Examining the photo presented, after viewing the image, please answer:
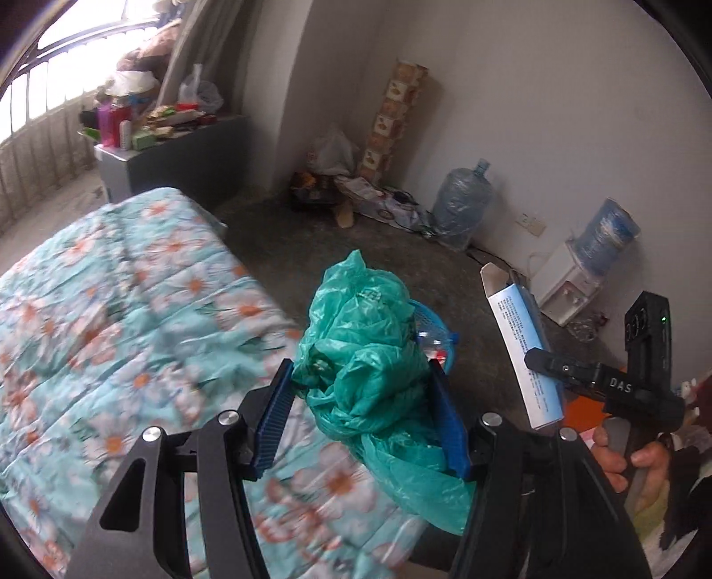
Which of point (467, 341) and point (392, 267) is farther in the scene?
point (392, 267)

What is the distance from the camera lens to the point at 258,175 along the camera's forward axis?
3.810 ft

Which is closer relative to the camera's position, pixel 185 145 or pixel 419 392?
pixel 419 392

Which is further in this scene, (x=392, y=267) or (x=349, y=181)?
(x=349, y=181)

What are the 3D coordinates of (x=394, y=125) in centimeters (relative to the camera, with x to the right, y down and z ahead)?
(17.9, -83.3, 111.0)

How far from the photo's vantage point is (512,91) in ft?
2.922

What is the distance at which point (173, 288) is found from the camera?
9.72 inches

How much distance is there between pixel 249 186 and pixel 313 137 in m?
0.408

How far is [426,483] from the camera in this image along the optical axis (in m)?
0.071

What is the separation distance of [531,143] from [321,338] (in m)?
1.525

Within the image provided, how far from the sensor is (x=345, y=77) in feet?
3.436

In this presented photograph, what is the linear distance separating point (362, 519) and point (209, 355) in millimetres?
193

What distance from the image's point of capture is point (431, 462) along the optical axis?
3.17 inches

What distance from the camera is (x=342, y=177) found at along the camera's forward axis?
1274 mm

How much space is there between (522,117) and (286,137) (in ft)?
3.831

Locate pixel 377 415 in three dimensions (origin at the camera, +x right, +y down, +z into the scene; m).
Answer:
(0.007, 0.040, 0.090)

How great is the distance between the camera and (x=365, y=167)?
4.315ft

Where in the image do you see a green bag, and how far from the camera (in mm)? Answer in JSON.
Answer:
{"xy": [370, 356], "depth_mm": 89}
